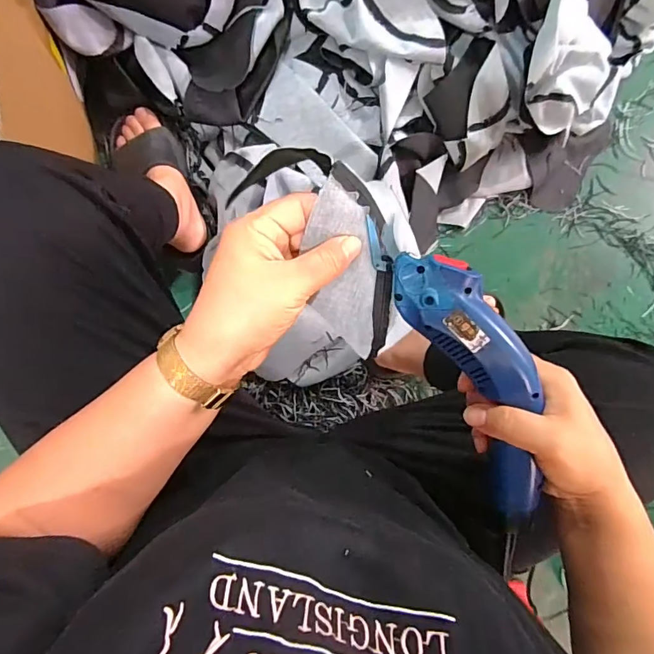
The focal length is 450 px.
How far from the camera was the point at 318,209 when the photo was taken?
277 millimetres

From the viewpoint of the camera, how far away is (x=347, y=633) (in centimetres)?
22.4

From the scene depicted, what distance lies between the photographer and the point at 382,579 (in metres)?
0.24

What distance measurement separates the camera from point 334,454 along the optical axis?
39.0 cm

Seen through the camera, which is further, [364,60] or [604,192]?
[604,192]

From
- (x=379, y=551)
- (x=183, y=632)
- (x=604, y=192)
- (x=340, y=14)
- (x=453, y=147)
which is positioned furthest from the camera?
(x=604, y=192)

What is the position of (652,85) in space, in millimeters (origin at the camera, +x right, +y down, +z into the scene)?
(601, -446, 842)

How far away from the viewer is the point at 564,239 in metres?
0.83

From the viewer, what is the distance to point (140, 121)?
27.02 inches

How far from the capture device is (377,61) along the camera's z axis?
63.2cm

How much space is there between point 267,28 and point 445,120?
300mm

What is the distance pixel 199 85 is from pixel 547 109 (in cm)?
52.7

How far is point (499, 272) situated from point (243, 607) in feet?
2.42

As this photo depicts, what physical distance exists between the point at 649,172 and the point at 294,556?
95.1 centimetres

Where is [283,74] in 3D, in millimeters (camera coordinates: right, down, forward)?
(-65, -377, 682)

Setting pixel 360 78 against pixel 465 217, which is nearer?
pixel 360 78

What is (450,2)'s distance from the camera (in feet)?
2.14

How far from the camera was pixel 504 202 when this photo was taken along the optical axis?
811 millimetres

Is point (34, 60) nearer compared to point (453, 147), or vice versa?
point (34, 60)

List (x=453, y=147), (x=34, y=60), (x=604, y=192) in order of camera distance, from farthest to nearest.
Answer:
(x=604, y=192)
(x=453, y=147)
(x=34, y=60)

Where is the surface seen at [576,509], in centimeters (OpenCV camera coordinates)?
(17.4, 12.8, 31.5)

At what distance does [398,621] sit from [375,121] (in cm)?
64.5
